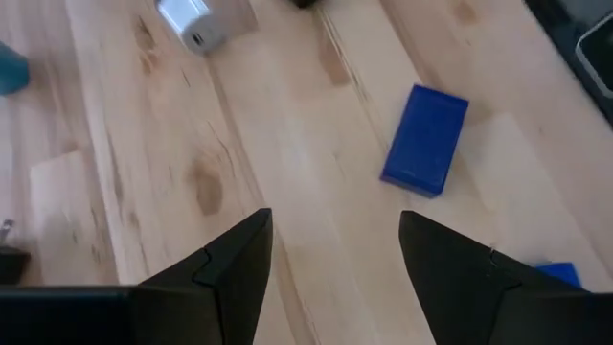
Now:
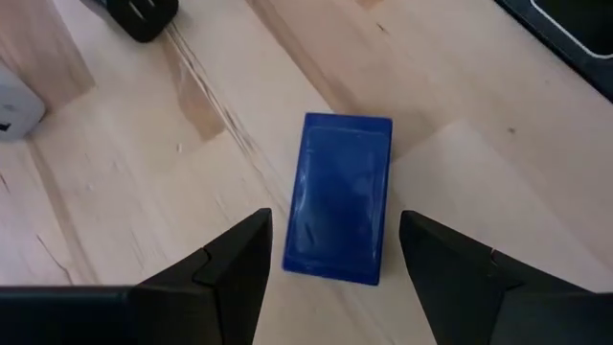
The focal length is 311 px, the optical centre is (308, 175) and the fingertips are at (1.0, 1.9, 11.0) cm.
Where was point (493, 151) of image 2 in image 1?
[526, 139]
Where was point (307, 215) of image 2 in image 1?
[401, 151]
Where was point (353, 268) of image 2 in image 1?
[430, 182]
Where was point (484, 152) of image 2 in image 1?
[520, 138]
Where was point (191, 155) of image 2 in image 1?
[322, 94]
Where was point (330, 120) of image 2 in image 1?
[429, 90]
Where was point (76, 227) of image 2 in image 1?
[235, 120]
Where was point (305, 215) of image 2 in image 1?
[399, 151]
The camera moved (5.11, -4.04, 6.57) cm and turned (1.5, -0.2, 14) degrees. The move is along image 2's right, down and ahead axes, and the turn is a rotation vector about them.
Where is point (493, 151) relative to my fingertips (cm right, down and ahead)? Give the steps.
In image 1: (526, 139)
Lens distortion: small
With the camera's turn undone = (526, 139) rotated by (-1.5, 0.2, -14) degrees = (512, 95)
Parallax in y = 95 - 151 = -56 px
Pixels from centre = 95 - 175 = -80 px
Depth = (focal length * move down - pixels from centre * move ahead) / parallax = (311 * (-4.04) - (-80) * 6.57) / (-56) = (-1256.44 - (-525.6)) / (-56) = -730.84 / (-56) = 13.1 cm
Right of the camera = (x - centre x) * depth / focal length = (493 - 308) * 13.1 / 311 = 7.8 cm
Down from the camera = (y - centre y) * depth / focal length = (151 - 175) * 13.1 / 311 = -1.0 cm
Offset = (right, down, depth) - fingertips = (7.8, -1.0, 13.1) - (1.0, 1.9, 11.0) = (6.8, -2.9, 2.1) cm
Would the fingertips close on that exact spot? no
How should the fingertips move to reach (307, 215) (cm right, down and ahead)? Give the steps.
In image 1: (401, 151)
Lens distortion: small
With the camera's turn undone = (401, 151) rotated by (-1.5, 0.2, -14) degrees = (394, 137)
Parallax in x = 394 - 307 = 87 px
Pixels from centre = 394 - 308 = 86 px
Depth = (focal length * move right - pixels from centre * move ahead) / parallax = (311 * 5.11 - 86 * 6.57) / 87 = (1589.21 - 565.02) / 87 = 1024.19 / 87 = 11.8 cm
Right of the camera = (x - centre x) * depth / focal length = (307 - 308) * 11.8 / 311 = 0.0 cm
Down from the camera = (y - centre y) * depth / focal length = (215 - 175) * 11.8 / 311 = 1.5 cm
Offset = (right, down, depth) - fingertips = (0.0, 1.5, 11.8) - (1.0, 1.9, 11.0) = (-1.0, -0.4, 0.8) cm
Would the fingertips close on that exact spot? maybe
